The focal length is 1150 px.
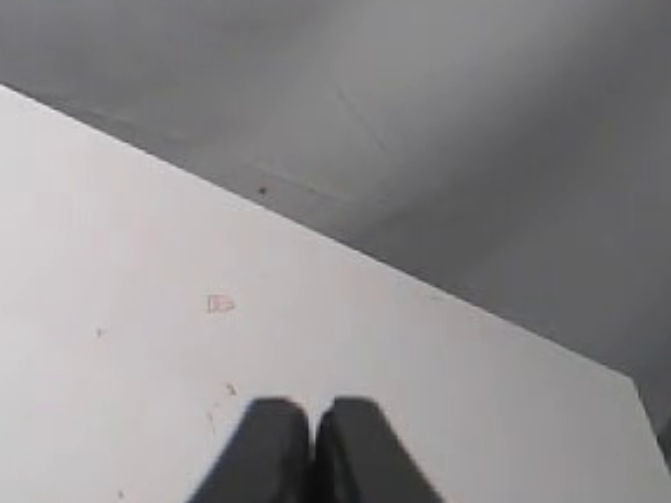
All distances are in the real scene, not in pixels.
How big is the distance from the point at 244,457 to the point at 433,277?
94.7 centimetres

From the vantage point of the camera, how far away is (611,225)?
1006mm

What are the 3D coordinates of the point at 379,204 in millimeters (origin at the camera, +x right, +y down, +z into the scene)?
(39, -41, 1011)

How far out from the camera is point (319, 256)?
678mm

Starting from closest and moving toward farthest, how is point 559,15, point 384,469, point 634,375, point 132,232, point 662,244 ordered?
point 384,469
point 132,232
point 559,15
point 662,244
point 634,375

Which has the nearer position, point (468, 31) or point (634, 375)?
point (468, 31)

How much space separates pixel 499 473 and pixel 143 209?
0.231 metres

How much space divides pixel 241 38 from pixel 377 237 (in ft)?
0.709

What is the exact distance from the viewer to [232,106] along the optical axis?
0.974m

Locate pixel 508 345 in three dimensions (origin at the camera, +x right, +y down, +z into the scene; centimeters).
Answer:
(10.5, 5.6, 70.4)

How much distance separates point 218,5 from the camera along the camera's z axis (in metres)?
0.931

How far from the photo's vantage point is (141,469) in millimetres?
444

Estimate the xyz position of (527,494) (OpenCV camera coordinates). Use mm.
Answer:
(93, 118, 569)

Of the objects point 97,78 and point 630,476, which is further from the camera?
point 97,78

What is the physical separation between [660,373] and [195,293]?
62.8 centimetres

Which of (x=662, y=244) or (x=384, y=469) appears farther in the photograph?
(x=662, y=244)

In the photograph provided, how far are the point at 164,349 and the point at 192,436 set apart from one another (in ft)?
0.185

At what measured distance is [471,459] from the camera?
0.570 m

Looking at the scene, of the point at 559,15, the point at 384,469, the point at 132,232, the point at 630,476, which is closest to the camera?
the point at 384,469

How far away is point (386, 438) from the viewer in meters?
0.105

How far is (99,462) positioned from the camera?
0.436m

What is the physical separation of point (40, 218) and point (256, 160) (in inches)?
17.54

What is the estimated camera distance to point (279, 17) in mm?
933
